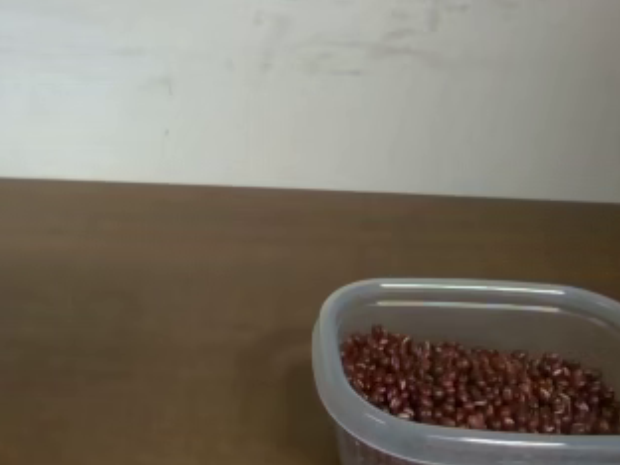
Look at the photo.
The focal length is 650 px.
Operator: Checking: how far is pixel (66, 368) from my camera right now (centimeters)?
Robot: 36.5
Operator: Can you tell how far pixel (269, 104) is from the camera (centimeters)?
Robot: 59.5
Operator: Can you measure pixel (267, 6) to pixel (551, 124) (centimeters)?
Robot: 27.8
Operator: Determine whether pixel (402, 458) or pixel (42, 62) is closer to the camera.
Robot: pixel (402, 458)
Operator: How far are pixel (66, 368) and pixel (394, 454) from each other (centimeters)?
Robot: 21.3
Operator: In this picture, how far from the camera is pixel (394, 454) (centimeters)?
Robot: 24.6
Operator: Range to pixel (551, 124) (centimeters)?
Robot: 62.2
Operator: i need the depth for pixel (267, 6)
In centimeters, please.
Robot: 55.7
